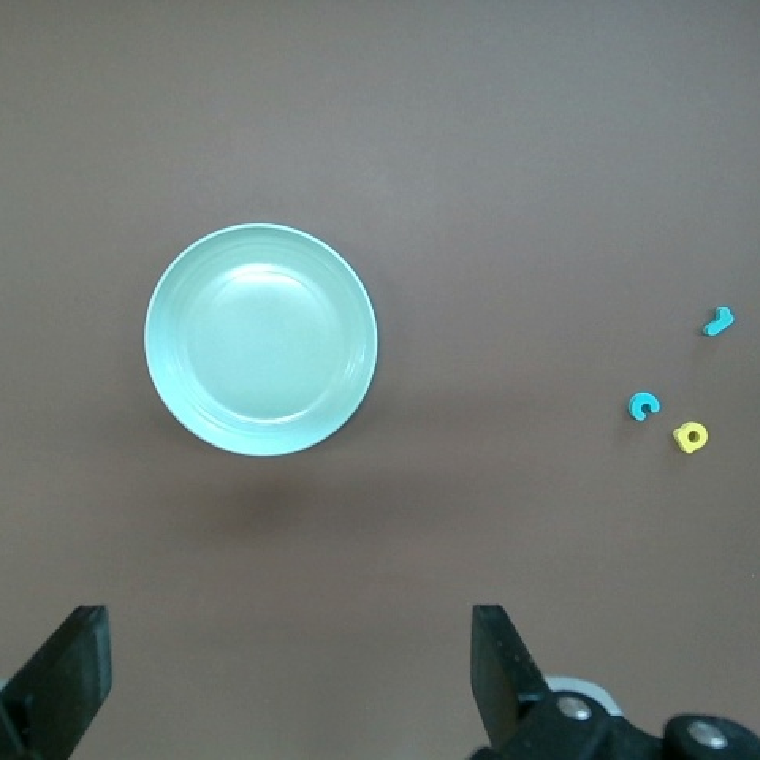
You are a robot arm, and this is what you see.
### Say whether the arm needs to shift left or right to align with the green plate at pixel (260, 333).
left

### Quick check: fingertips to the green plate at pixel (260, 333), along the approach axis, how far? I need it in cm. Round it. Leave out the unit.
38

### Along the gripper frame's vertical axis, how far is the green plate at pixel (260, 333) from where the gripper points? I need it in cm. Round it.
8 up

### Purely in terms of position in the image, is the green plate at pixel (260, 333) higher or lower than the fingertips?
higher

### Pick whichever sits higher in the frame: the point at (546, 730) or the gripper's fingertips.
the gripper's fingertips

